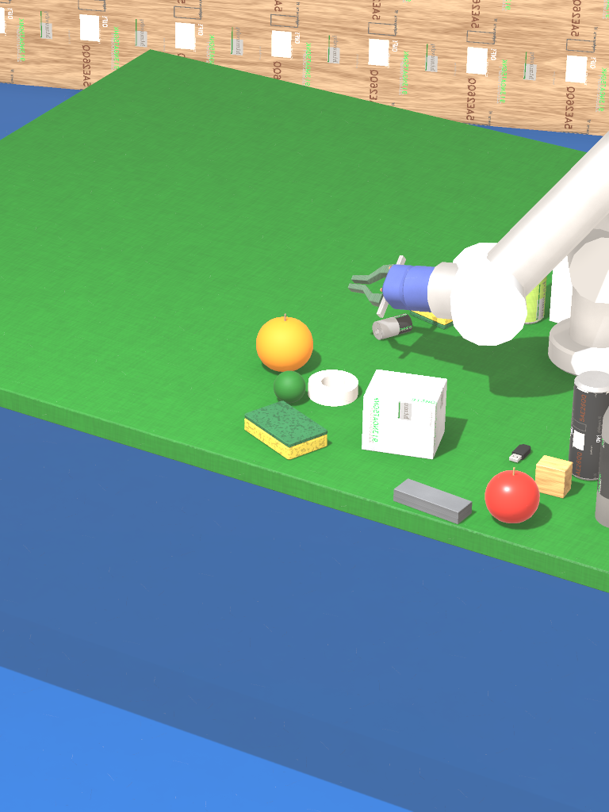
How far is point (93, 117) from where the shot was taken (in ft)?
14.99

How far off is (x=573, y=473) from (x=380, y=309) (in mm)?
371

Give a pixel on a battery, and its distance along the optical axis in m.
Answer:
(392, 326), 3.912 m

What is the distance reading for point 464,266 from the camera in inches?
145.59

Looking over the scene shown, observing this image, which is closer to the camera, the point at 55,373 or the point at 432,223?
the point at 55,373

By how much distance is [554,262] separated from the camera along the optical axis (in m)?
3.69

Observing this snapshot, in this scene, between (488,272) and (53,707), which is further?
(53,707)

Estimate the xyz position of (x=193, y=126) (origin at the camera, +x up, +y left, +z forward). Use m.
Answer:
(0.448, 0.178, 4.547)

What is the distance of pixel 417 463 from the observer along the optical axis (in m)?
3.63

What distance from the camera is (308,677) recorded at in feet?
14.50

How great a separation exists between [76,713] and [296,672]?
35.6 centimetres

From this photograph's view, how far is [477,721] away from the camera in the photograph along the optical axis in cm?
432.7

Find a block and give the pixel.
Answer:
(553, 476)

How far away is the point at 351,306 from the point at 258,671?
712mm

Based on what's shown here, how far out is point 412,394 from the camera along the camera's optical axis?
3.62m

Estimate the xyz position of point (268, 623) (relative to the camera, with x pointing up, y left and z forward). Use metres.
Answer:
(-0.349, 0.058, 4.549)

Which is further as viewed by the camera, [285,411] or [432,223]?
[432,223]

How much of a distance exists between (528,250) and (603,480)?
0.36 m

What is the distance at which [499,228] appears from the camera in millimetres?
4238
